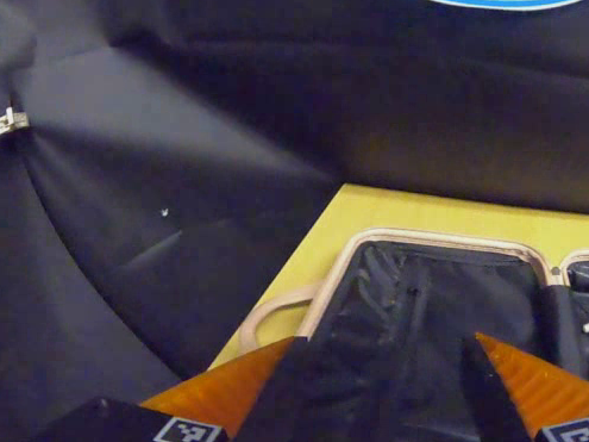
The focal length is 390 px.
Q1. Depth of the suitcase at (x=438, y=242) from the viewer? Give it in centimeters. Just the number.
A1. 42.0

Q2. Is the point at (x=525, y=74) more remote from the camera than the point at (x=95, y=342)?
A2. No.

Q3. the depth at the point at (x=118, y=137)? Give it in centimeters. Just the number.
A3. 54.7

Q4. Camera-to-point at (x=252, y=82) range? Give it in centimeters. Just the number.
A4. 47.3

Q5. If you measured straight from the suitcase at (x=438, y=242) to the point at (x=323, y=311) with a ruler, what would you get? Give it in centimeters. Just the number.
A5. 16.2

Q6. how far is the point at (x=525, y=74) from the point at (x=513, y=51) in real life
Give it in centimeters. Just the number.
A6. 3.4

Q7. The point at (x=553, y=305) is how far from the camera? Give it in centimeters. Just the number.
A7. 30.4

